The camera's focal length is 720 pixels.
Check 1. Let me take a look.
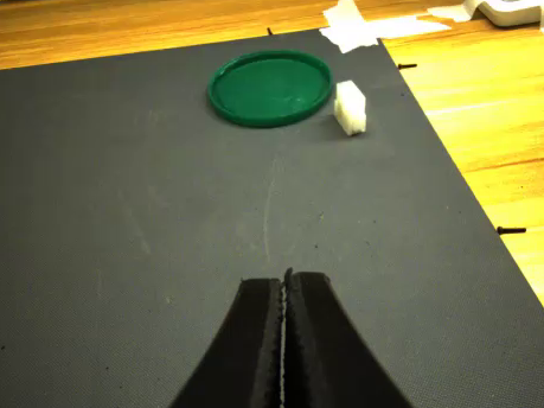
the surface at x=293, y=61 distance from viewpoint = 45cm.
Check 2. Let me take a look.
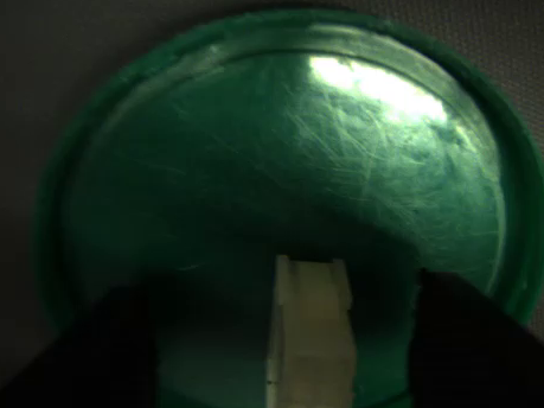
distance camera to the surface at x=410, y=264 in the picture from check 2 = 13cm.
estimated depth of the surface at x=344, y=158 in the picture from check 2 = 12cm.
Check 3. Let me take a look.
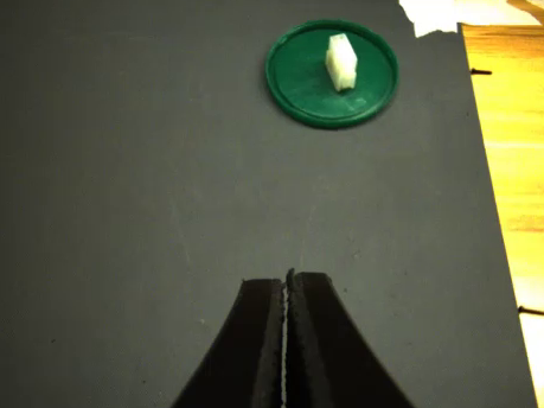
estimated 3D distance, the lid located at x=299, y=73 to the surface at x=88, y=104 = 12cm.
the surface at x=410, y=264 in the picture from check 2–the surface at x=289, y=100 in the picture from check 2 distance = 4cm.
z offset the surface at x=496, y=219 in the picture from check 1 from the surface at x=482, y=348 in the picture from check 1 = 6cm.
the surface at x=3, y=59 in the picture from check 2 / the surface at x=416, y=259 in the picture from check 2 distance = 8cm.
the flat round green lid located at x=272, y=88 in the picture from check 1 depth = 43cm.
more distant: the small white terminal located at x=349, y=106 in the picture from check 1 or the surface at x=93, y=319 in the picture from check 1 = The small white terminal located at x=349, y=106 in the picture from check 1.
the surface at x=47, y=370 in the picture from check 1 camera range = 29cm.
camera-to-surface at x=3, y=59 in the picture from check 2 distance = 11cm.
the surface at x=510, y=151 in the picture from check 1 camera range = 38cm.
